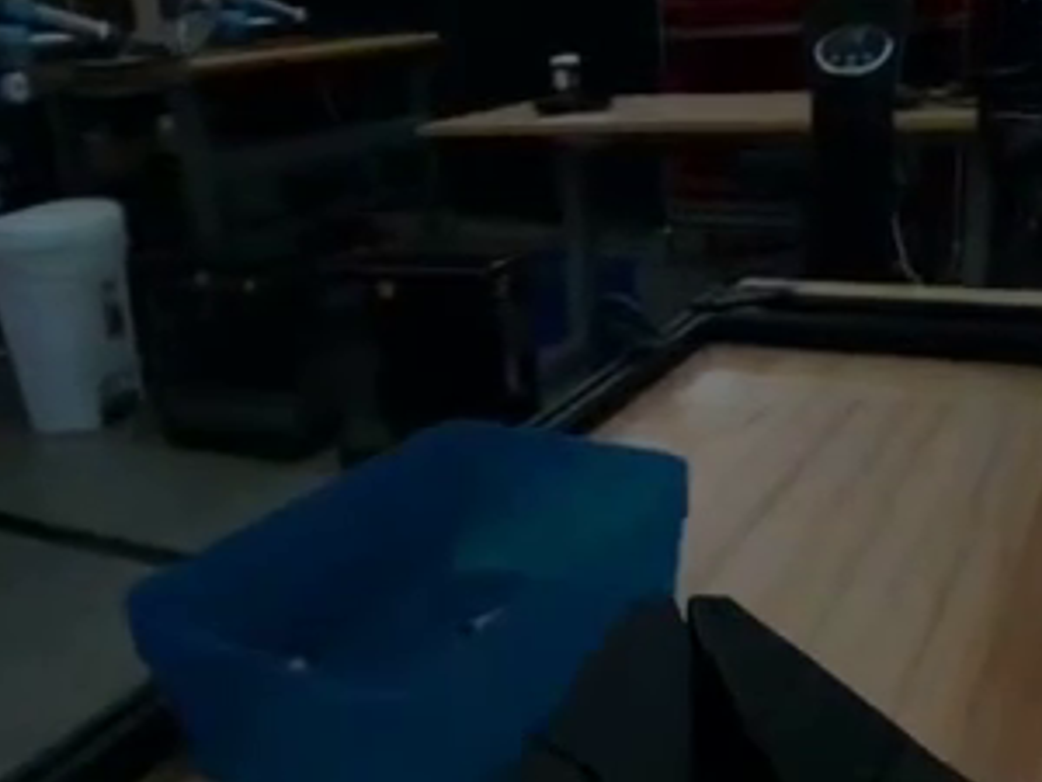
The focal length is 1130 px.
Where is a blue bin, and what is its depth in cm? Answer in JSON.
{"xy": [373, 637], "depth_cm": 44.3}
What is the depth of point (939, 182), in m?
3.194
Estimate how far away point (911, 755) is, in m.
0.072
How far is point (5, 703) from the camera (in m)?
1.963
